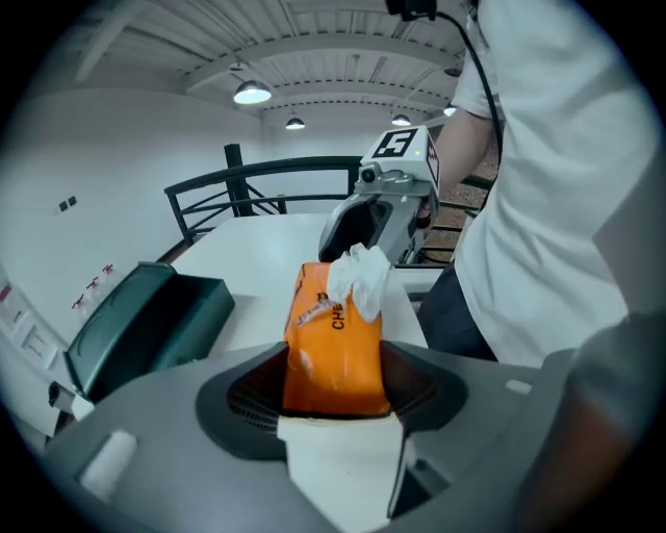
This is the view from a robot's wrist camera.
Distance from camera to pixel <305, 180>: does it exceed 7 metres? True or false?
false
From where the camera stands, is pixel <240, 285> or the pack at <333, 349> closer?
pack at <333, 349>
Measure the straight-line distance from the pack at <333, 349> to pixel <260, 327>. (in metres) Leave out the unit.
0.164
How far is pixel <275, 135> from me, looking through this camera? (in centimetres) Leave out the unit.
370.4
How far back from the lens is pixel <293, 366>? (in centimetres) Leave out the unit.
8.2
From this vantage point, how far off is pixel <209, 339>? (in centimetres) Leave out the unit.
17.1
